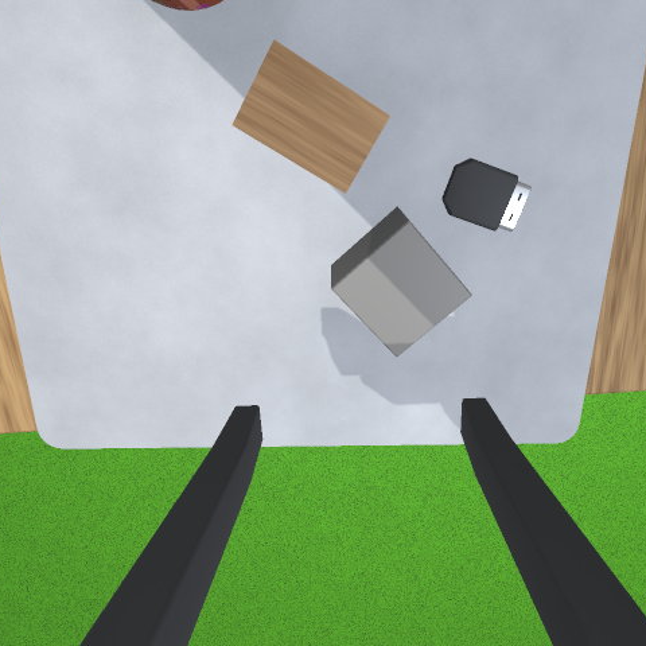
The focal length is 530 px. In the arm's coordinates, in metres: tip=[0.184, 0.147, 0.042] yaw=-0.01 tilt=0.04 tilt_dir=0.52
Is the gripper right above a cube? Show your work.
Cube: at (397, 283)
Spot straight below the gripper: (350, 302)
Error right in the image ≈ 0.021 m
Error up in the image ≈ 0.023 m
Image right, in the arm's axes = (cos(yaw), sin(yaw)) = (cos(-0.01), sin(-0.01)) = (1.000, -0.010)
Image up, in the arm's axes = (-sin(yaw), cos(yaw)) = (0.010, 1.000)
Move = error right × image right + error up × image up = 0.021 × (1.000, -0.010) + 0.023 × (0.010, 1.000) = (0.021, 0.023) m
Target = tip + move = (0.184, 0.147) + (0.021, 0.023) = (0.205, 0.170) m
Distance to move = √(0.021² + 0.023²) = 0.031 m
Lined up (within 0.02 m)? 0.031 ≥ 0.02, so no
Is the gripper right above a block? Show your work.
Block: at (310, 117)
Spot straight below the gripper: (350, 302)
Error right in the image ≈ -0.015 m
Error up in the image ≈ 0.094 m
Image right, in the arm's axes = (cos(yaw), sin(yaw)) = (cos(-0.01), sin(-0.01)) = (1.000, -0.010)
Image up, in the arm's axes = (-sin(yaw), cos(yaw)) = (0.010, 1.000)
Move = error right × image right + error up × image up = -0.015 × (1.000, -0.010) + 0.094 × (0.010, 1.000) = (-0.014, 0.094) m
Target = tip + move = (0.184, 0.147) + (-0.014, 0.094) = (0.170, 0.241) m
Distance to move = √((-0.014)² + 0.094²) = 0.095 m
Lined up (within 0.02 m)? 0.095 ≥ 0.02, so no
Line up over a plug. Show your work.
Plug: at (485, 195)
Spot straight below the gripper: (350, 302)
Error right in the image ≈ 0.068 m
Error up in the image ≈ 0.057 m
Image right, in the arm's axes = (cos(yaw), sin(yaw)) = (cos(-0.01), sin(-0.01)) = (1.000, -0.010)
Image up, in the arm's axes = (-sin(yaw), cos(yaw)) = (0.010, 1.000)
Move = error right × image right + error up × image up = 0.068 × (1.000, -0.010) + 0.057 × (0.010, 1.000) = (0.069, 0.056) m
Target = tip + move = (0.184, 0.147) + (0.069, 0.056) = (0.253, 0.203) m
Distance to move = √(0.069² + 0.056²) = 0.089 m
Already lined up (within 0.02 m)? 0.089 ≥ 0.02, so no
